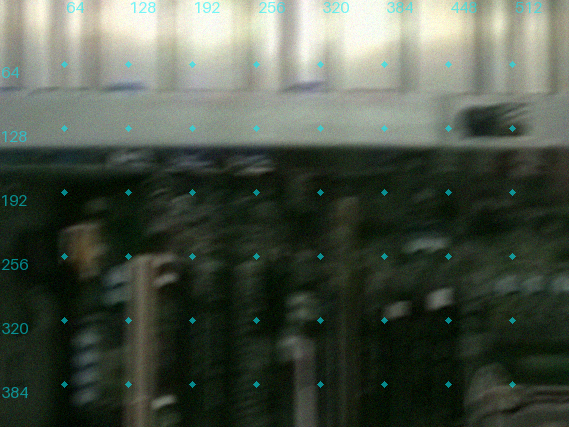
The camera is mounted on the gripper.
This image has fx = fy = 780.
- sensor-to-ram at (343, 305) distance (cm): 38.2
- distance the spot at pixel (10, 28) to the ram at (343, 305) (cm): 22.1
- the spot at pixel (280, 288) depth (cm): 38.3
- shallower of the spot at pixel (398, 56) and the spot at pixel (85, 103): spot at pixel (85, 103)
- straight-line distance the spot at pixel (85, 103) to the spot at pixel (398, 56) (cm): 21.3
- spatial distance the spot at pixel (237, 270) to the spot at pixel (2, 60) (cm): 16.3
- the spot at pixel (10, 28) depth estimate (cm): 40.1
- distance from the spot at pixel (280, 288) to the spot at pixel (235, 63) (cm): 11.7
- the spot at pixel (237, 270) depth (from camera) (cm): 38.4
